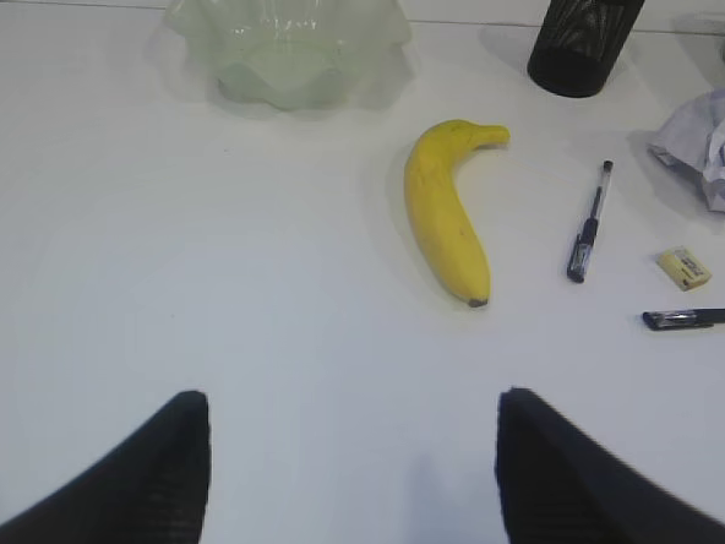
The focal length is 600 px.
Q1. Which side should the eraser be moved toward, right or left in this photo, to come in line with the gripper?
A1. Left

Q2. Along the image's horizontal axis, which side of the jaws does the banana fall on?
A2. Right

